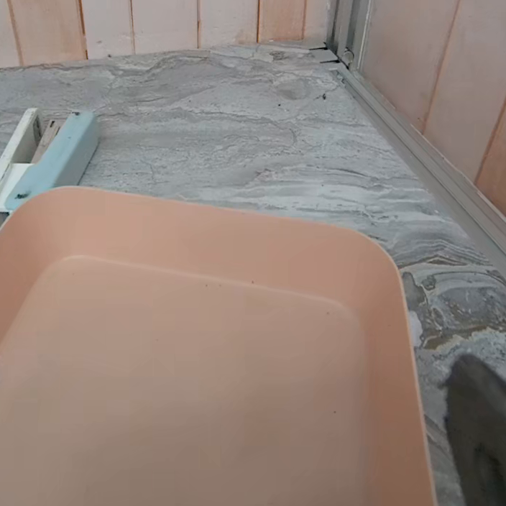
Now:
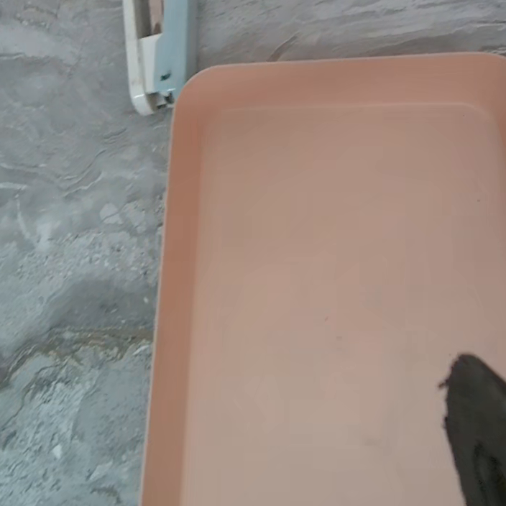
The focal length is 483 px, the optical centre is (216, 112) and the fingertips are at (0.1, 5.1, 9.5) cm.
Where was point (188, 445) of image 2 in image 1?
out of view
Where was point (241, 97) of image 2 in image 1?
[91, 229]
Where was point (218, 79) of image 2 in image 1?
[70, 198]
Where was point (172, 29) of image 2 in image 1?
[49, 161]
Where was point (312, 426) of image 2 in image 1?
out of view
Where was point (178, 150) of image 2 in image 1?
out of view
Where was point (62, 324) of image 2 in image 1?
out of view
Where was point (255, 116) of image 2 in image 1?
[102, 264]
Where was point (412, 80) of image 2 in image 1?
[274, 251]
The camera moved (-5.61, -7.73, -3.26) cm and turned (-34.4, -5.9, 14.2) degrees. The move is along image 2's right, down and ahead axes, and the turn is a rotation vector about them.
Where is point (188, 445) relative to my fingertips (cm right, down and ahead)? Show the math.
In image 1: out of view, so can't triangulate
Depth by eye ~ 24.9 cm
Right of the camera ~ -1.5 cm
Down from the camera ~ 16.0 cm
From the fingertips = (right, down, depth) - fingertips = (-1.5, 16.0, 24.9) - (0.1, 5.1, 9.5) = (-1.6, 10.9, 15.4) cm
Would closing now pinch that exact spot? no
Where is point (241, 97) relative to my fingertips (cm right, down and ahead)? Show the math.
In image 1: (91, 229)
Lens distortion: small
Corrected for the turn = (91, 229) rotated by (34.4, 5.9, -14.2) degrees = (137, -46)
Parallax in y = -46 - 97 = -143 px
Pixels from centre = -46 - 112 = -158 px
Depth = (focal length * move down - pixels from centre * move ahead) / parallax = (483 * (-7.73) - (-158) * (-3.26)) / (-143) = (-3733.59 - 515.08) / (-143) = -4248.67 / (-143) = 29.7 cm
Right of the camera = (x - centre x) * depth / focal length = (241 - 216) * 29.7 / 483 = 1.5 cm
Down from the camera = (y - centre y) * depth / focal length = (97 - 112) * 29.7 / 483 = -0.9 cm
From the fingertips = (right, down, depth) - fingertips = (1.5, -0.9, 29.7) - (0.1, 5.1, 9.5) = (1.4, -6.0, 20.2) cm
Would closing now pinch that exact spot? no
